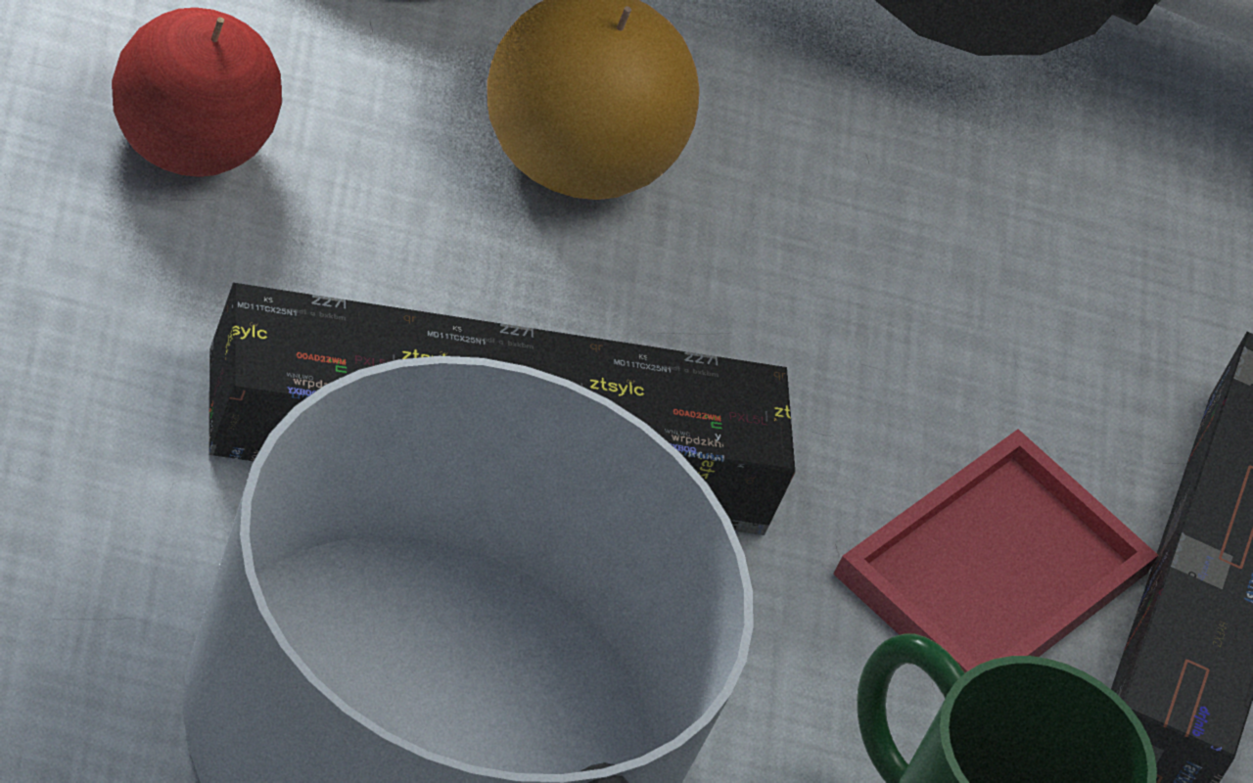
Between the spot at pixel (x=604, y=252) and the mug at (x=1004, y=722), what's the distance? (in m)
Approximately 0.27 metres
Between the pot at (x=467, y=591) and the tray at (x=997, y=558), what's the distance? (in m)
Approximately 0.20 metres
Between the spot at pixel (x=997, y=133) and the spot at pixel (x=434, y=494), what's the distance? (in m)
Approximately 0.33 metres
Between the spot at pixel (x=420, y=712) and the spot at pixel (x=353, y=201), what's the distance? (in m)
Approximately 0.23 metres
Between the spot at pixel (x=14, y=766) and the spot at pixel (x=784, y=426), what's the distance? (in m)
Approximately 0.31 metres
